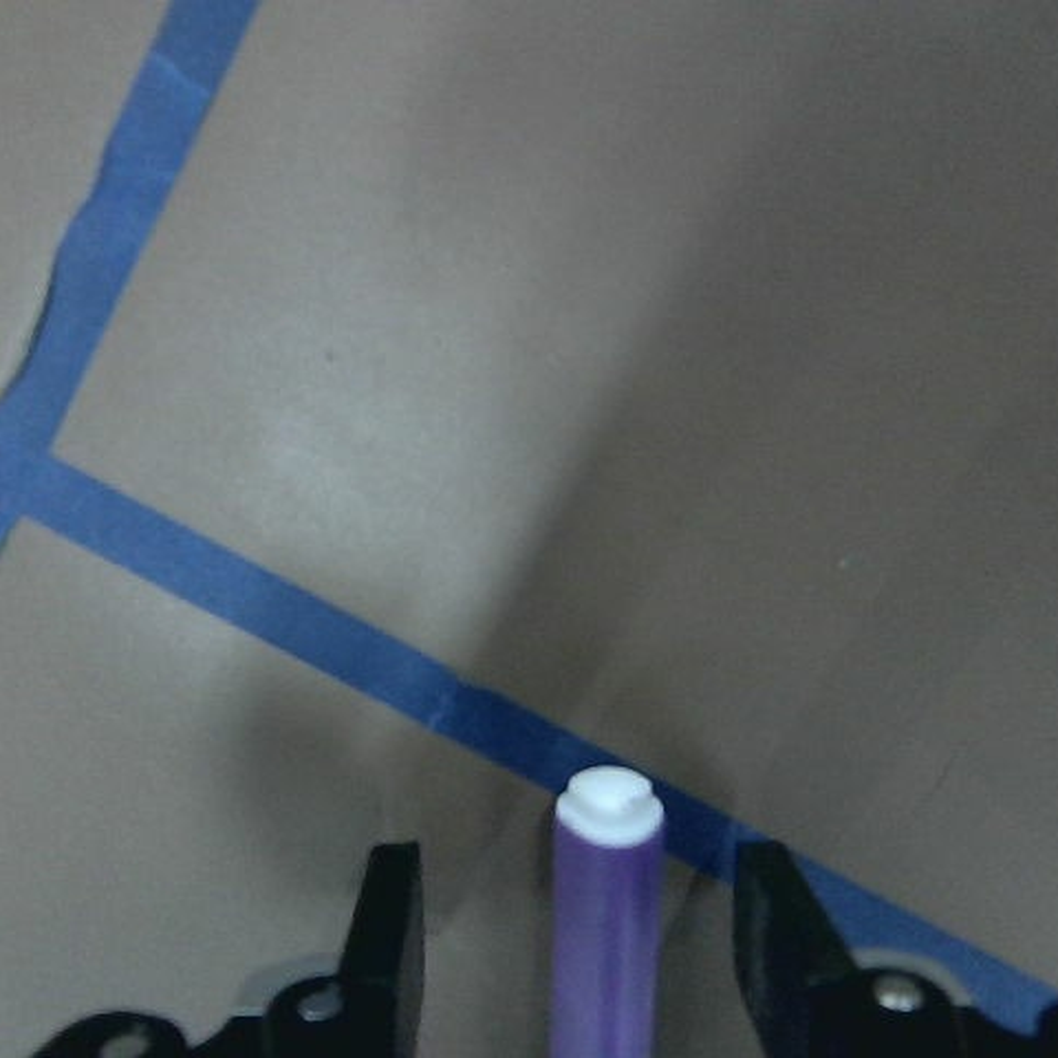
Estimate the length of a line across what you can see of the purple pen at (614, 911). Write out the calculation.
Actual span ≈ 1.5 cm
Endpoints: (555, 910), (658, 913)
Span in pixels = √((658 - 555)² + (913 - 910)²) = 103 px
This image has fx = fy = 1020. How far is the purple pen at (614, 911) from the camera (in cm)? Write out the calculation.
Distance from the camera = focal length · actual span / span in pixels = 1020 · 1.5 / 103 = 14.9 cm
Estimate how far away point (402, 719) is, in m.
0.152
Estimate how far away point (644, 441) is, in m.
0.143
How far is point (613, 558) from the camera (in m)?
0.146
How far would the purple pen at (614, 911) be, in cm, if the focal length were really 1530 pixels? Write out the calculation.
Distance from the camera = focal length · actual span / span in pixels = 1530 · 1.5 / 103 = 22.3 cm
